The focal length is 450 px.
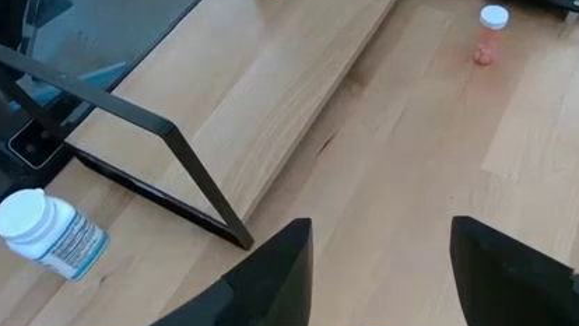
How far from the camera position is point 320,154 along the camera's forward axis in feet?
1.468

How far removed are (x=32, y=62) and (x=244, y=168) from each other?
0.556 feet

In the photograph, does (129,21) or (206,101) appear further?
(129,21)

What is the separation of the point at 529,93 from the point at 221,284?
46.2cm

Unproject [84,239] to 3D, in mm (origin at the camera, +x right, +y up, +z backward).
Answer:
(-171, -65, -405)

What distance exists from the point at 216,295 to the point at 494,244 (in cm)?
5.3

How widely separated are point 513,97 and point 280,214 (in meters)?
0.268

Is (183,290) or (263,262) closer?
(263,262)

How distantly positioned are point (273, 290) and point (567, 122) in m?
0.449

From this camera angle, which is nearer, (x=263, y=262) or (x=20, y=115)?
(x=263, y=262)

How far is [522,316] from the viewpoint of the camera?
7.0 centimetres

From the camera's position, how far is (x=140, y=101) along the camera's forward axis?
46.3 centimetres

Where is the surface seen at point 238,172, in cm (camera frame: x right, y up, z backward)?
(-4.2, -0.8, -39.9)

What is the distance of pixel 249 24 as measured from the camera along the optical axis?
49.9cm

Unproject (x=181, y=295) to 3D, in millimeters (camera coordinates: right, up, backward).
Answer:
(-90, -113, -396)

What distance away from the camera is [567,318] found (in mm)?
58

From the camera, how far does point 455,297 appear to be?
353 mm

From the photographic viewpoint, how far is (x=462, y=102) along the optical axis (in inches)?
17.78

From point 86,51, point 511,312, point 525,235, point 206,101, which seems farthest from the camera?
point 86,51

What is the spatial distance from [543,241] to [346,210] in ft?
0.568

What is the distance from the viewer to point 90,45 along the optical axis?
1.917 metres

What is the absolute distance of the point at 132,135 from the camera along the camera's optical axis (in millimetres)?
441

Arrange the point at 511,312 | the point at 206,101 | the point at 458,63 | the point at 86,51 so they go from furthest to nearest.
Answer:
1. the point at 86,51
2. the point at 458,63
3. the point at 206,101
4. the point at 511,312
